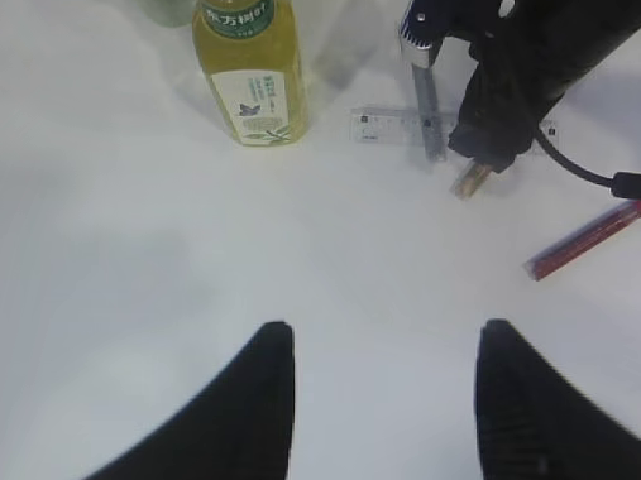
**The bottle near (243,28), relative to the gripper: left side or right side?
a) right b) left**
b

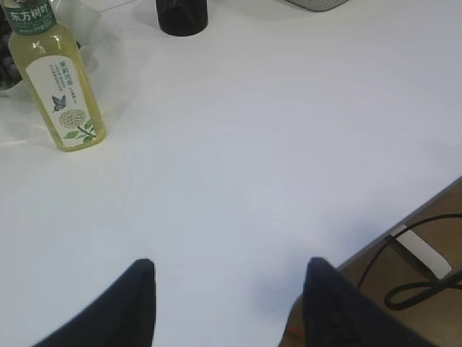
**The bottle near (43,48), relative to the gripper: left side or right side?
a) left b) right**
a

